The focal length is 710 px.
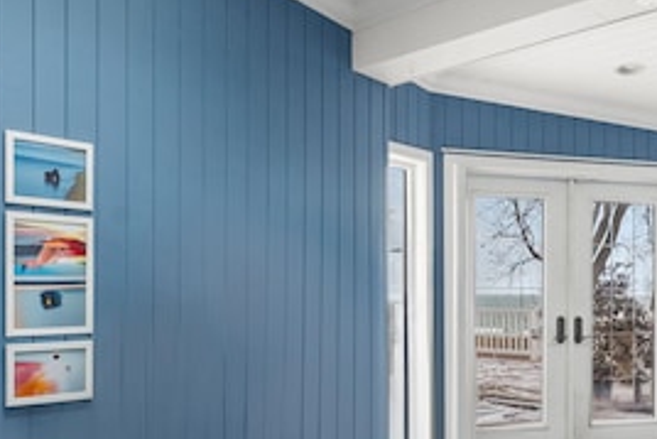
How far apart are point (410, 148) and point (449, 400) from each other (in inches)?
62.8

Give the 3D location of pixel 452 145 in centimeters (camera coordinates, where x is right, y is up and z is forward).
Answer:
(80, 46, 459)

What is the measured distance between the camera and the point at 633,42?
3813mm

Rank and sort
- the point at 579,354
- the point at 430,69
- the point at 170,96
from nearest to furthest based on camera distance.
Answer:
the point at 170,96, the point at 430,69, the point at 579,354

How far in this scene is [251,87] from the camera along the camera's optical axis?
10.9 feet

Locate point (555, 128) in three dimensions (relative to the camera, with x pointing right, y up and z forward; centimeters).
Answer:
(160, 62, 499)

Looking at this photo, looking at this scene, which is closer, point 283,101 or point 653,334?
point 283,101

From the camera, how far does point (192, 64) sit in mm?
3092

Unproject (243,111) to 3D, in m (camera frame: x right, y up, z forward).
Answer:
(-0.38, 0.47, 3.29)

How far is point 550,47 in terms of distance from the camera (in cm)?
395

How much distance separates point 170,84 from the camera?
3.00m

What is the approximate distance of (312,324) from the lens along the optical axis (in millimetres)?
3552

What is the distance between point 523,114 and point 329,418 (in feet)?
8.35

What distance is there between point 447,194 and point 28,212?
8.83ft

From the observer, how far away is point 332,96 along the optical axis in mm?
3769

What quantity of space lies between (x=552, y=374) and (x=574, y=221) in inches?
44.1

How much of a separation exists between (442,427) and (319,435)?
43.8 inches

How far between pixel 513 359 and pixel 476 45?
240cm

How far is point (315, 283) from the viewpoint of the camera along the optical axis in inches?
141

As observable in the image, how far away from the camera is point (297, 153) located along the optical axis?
3.55 meters

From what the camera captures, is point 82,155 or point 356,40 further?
point 356,40

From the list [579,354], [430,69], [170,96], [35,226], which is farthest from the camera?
[579,354]

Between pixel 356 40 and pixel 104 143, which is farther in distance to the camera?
pixel 356 40
